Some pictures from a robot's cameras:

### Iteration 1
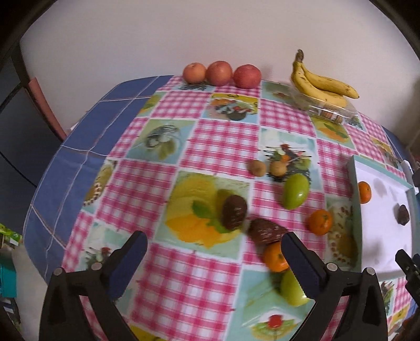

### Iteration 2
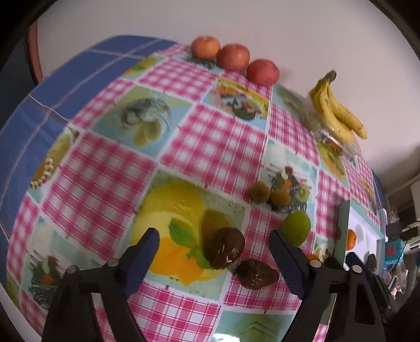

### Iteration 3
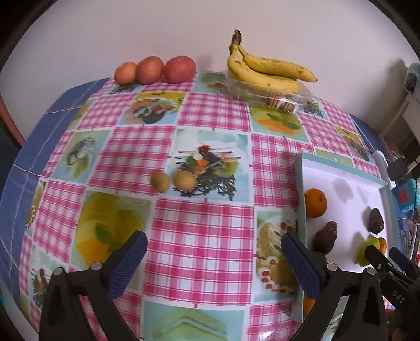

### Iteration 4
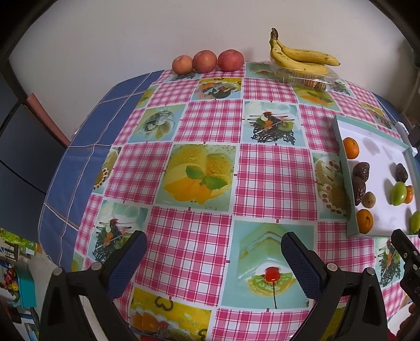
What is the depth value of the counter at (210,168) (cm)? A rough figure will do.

Around 25cm

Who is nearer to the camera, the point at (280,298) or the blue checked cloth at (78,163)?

The point at (280,298)

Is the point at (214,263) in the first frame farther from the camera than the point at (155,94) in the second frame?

No

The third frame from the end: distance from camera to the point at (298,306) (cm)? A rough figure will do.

Around 16cm

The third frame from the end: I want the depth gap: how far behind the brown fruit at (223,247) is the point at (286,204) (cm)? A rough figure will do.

Around 5cm

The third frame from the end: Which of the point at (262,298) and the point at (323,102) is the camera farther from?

The point at (323,102)

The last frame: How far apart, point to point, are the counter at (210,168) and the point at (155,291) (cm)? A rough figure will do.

Around 20cm

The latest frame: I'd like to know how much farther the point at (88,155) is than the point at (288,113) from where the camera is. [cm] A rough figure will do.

Around 5cm

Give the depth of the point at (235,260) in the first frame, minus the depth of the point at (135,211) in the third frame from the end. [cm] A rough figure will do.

3cm

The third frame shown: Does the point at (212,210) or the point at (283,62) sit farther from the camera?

The point at (283,62)

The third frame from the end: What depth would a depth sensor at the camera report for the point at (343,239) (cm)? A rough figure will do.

Around 19cm

